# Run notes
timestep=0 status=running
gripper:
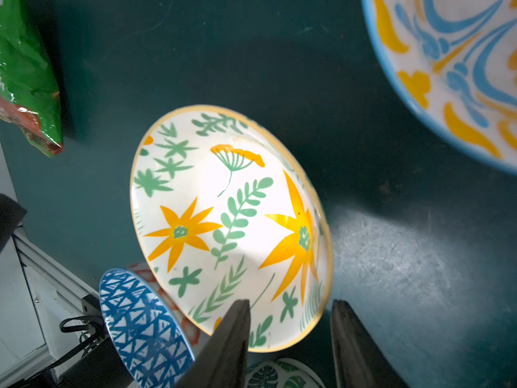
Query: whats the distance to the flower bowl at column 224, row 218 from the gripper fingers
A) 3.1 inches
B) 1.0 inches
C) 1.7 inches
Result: A
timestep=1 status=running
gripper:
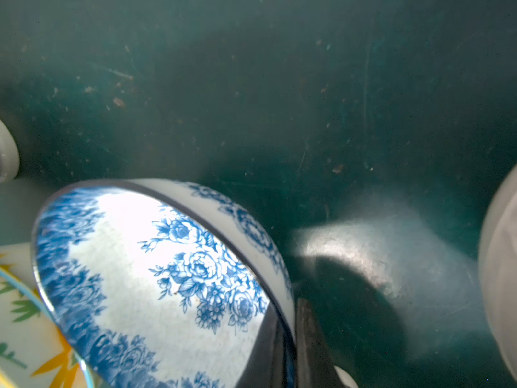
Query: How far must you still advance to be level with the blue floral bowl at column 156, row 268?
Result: 1.1 inches
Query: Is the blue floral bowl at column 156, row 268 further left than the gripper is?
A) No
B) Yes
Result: B
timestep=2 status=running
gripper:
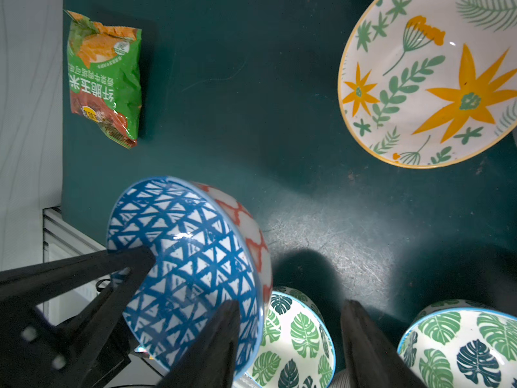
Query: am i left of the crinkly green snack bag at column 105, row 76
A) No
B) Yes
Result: A
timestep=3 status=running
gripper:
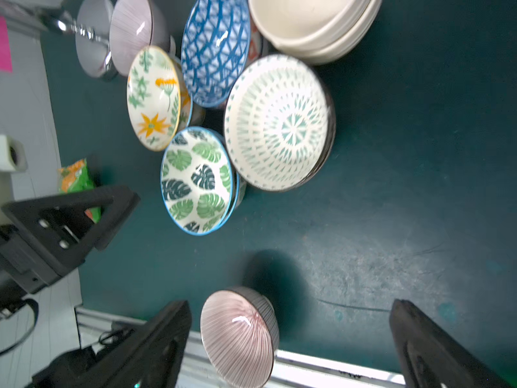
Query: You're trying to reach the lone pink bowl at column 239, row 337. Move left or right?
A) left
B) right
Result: A
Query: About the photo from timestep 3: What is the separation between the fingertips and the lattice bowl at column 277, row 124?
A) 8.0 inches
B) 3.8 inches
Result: A
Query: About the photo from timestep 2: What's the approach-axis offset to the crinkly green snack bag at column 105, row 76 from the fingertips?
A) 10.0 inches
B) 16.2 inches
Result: A
